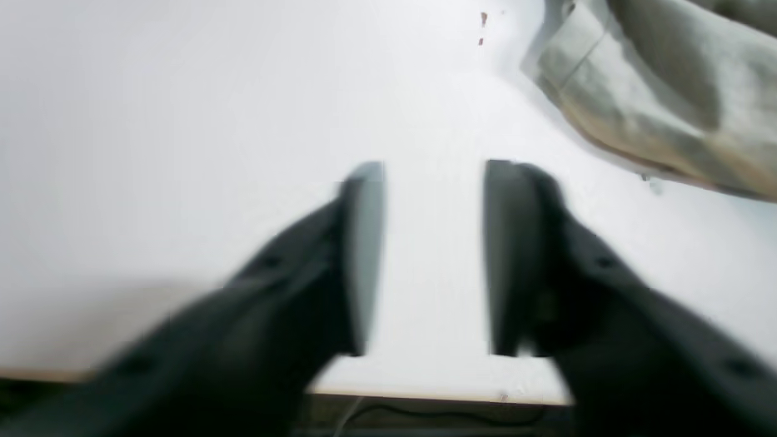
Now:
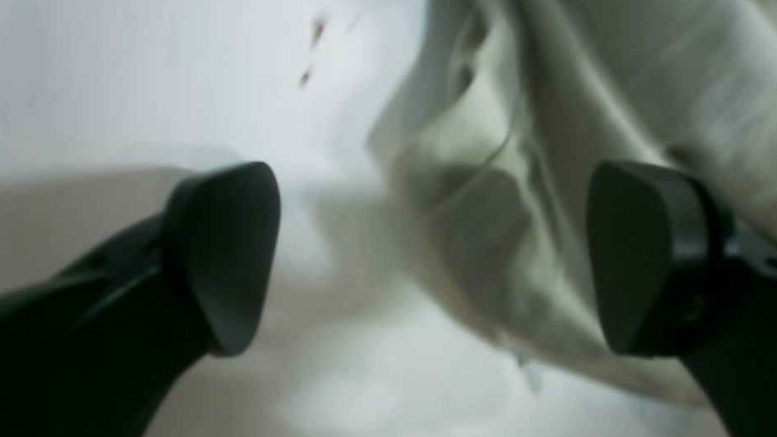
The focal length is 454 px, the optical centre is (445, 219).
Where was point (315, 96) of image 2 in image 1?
[487, 49]
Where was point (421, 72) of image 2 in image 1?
[547, 26]
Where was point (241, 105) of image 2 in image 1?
[448, 61]
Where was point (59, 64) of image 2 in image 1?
[363, 58]
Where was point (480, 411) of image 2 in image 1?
[619, 207]
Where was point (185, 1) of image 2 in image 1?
[414, 20]
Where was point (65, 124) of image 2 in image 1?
[368, 83]
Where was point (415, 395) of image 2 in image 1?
[572, 199]
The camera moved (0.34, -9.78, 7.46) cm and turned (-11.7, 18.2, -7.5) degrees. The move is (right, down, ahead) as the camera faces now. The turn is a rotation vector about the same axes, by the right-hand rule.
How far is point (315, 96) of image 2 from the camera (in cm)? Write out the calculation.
Match in image 1: (487, 49)
Lens distortion: small
Corrected for the turn = (487, 49) rotated by (11.7, -18.2, 7.5) degrees = (369, -73)
Shift in y = -73 - 96 = -169 px
Pixels from centre = -73 - 219 = -292 px
Depth = (focal length * move down - pixels from centre * move ahead) / shift = (454 * (-9.78) - (-292) * 7.46) / (-169) = (-4440.12 - (-2178.32)) / (-169) = -2261.8 / (-169) = 13.4 cm
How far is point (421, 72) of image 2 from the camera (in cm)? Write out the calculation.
Match in image 1: (547, 26)
Lens distortion: small
Corrected for the turn = (547, 26) rotated by (11.7, -18.2, 7.5) degrees = (437, -80)
Shift in y = -80 - 72 = -152 px
Pixels from centre = -80 - 219 = -299 px
Depth = (focal length * move down - pixels from centre * move ahead) / shift = (454 * (-9.78) - (-299) * 7.46) / (-152) = (-4440.12 - (-2230.54)) / (-152) = -2209.58 / (-152) = 14.5 cm
